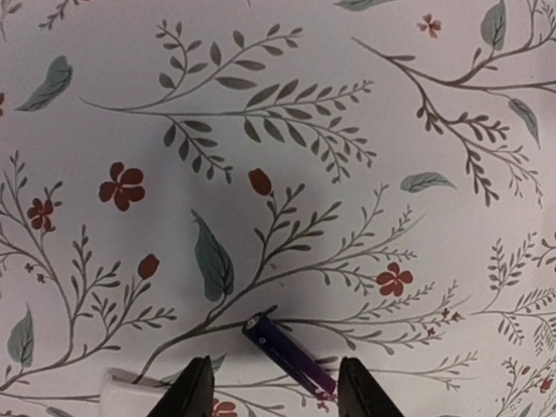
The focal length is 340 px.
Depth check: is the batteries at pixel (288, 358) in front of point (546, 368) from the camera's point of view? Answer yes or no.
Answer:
yes
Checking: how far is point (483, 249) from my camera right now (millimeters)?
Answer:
128 mm
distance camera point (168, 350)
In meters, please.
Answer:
0.118 m
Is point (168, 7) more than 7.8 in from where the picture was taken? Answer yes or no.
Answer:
no
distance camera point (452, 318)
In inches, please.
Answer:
5.1 in
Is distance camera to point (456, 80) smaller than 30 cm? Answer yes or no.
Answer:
yes
